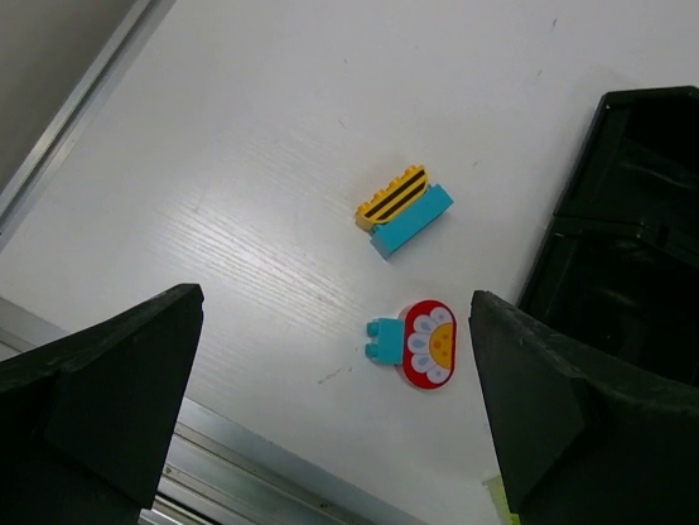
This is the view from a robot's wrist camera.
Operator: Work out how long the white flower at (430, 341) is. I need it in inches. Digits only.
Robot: 1.9
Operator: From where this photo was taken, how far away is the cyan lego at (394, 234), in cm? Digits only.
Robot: 36.8
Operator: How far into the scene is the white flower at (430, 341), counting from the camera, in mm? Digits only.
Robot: 357
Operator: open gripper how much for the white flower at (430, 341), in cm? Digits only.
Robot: 3.2
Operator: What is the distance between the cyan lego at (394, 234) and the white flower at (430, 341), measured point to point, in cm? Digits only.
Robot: 8.2
